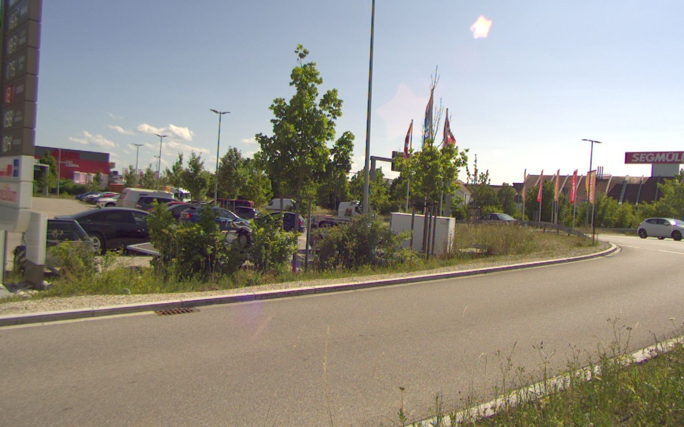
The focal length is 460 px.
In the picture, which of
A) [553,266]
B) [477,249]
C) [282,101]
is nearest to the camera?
[553,266]

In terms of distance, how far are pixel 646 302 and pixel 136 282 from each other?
8030 millimetres

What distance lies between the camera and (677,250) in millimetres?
15527

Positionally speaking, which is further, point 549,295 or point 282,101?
point 282,101

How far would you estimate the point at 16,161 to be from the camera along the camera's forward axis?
6.56m

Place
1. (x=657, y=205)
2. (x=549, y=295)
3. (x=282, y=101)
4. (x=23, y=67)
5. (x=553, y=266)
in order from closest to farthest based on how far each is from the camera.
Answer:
1. (x=23, y=67)
2. (x=549, y=295)
3. (x=553, y=266)
4. (x=282, y=101)
5. (x=657, y=205)

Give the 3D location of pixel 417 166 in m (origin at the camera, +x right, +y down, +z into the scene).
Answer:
(2.34, -1.39, 14.12)

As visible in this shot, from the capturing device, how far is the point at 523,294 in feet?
24.6

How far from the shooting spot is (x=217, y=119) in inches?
1304

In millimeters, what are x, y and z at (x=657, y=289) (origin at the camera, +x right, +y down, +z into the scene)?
(5539, 1291, 8068)

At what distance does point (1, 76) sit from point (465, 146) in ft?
36.6

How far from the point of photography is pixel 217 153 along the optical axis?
1216 inches

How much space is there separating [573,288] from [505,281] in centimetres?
114

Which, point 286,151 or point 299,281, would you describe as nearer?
point 299,281

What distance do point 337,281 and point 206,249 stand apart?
241cm

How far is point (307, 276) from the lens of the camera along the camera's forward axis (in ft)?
30.4

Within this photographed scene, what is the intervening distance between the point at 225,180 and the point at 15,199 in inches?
964

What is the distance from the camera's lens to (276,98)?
38.5ft

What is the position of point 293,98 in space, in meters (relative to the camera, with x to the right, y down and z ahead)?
(-1.18, -2.71, 11.16)

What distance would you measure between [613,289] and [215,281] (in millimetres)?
6992

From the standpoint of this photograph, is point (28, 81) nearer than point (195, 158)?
Yes

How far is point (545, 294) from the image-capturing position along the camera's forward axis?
25.1ft

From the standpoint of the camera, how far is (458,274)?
9.35m
